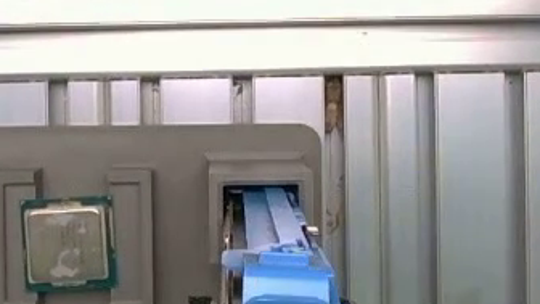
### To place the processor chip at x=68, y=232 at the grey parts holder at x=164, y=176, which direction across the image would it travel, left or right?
Right.

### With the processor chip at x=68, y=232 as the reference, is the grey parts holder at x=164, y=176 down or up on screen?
Up.

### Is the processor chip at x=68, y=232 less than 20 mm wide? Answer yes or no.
No.

